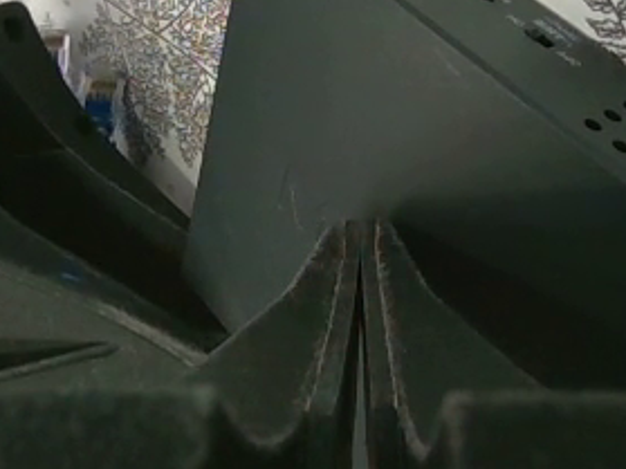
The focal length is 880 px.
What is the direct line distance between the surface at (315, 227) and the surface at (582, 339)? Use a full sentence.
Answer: The direct distance between the surface at (315, 227) and the surface at (582, 339) works out to 60 mm.
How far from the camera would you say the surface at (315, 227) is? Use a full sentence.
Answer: The surface at (315, 227) appears at a camera distance of 168 mm.
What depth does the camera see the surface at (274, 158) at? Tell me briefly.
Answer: The scene depth at the surface at (274, 158) is 170 mm.
